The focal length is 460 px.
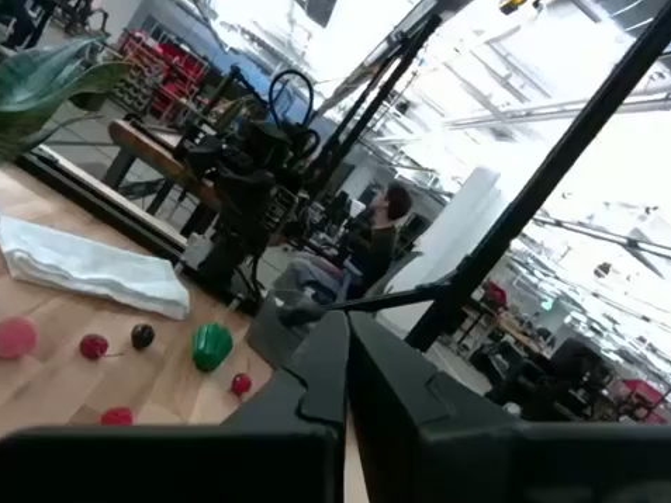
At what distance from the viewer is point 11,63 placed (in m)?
0.352

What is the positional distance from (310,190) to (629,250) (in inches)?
195.22

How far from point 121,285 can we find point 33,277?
0.100 m

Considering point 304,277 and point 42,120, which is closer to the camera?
point 42,120

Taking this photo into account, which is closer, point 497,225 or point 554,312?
point 497,225

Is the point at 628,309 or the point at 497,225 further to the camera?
the point at 628,309

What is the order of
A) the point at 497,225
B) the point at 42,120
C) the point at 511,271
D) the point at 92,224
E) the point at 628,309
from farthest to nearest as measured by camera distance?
the point at 511,271, the point at 628,309, the point at 497,225, the point at 92,224, the point at 42,120

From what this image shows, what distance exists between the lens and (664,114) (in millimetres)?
3245

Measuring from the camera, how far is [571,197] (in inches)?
191.54

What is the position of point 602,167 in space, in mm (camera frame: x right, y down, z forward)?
(2409, -757, 4225)

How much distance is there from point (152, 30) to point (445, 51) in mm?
3089

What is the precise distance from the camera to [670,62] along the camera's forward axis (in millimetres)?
2588

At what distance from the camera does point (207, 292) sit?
28.99 inches

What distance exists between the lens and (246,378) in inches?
21.01

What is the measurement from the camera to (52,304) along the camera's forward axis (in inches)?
17.32

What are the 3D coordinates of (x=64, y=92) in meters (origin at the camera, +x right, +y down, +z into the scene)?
(-0.199, -0.117, 0.322)

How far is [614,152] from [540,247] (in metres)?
1.330

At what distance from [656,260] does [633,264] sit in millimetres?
209

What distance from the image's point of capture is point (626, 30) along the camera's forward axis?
2514 mm

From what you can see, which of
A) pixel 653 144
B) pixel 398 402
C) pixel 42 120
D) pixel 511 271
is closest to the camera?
pixel 398 402

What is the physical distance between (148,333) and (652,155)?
4.226m

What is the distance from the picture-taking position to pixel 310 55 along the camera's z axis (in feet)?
16.382

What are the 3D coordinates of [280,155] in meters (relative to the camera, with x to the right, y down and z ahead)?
(-0.076, -0.131, 0.620)
